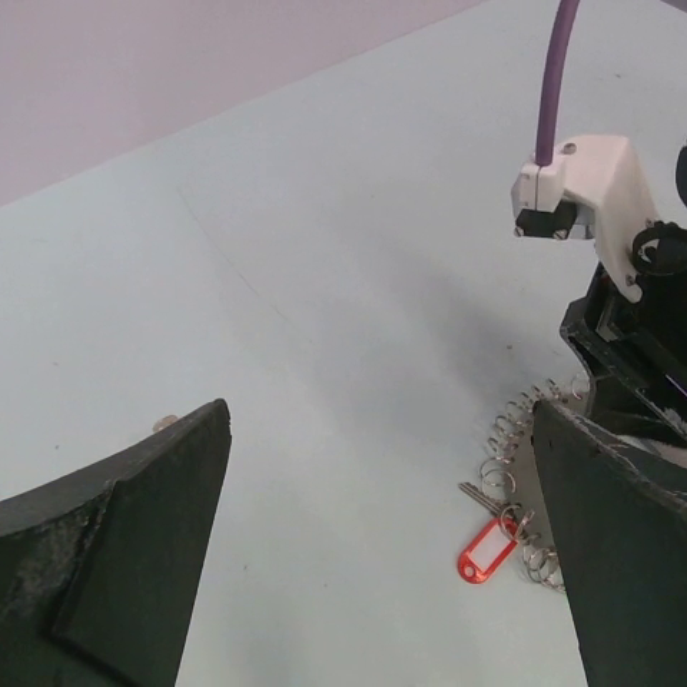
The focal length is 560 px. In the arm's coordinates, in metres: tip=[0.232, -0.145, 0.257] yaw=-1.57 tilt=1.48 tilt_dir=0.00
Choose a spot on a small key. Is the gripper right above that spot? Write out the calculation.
Small key: pixel (497, 507)
Going straight down, the gripper lands at: (411, 595)
Error right in the picture ≈ 0.061 m
Error up in the picture ≈ 0.055 m
Picture right, in the arm's axes = (cos(yaw), sin(yaw)) = (cos(-1.57), sin(-1.57)) = (0.001, -1.000)
Picture up, in the arm's axes = (-sin(yaw), cos(yaw)) = (1.000, 0.001)
Move = error right × picture right + error up × picture up = 0.061 × (0.001, -1.000) + 0.055 × (1.000, 0.001) = (0.055, -0.061) m
Target = tip + move = (0.232, -0.145) + (0.055, -0.061) = (0.287, -0.206) m
Length of the move = √(0.055² + (-0.061)²) = 0.082 m
Lined up (within 0.02 m)? 0.082 ≥ 0.02, so no
